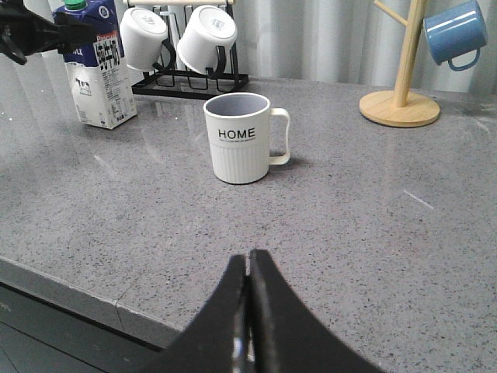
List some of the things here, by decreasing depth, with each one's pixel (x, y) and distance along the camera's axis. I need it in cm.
- black dish rack: [174, 81]; 82.9 cm
- white mug: [143, 33]; 68.6 cm
- white mug: [210, 33]; 65.5 cm
- wooden mug stand: [400, 107]; 60.1 cm
- blue mug: [461, 29]; 46.6 cm
- white mug: [237, 123]; 41.6 cm

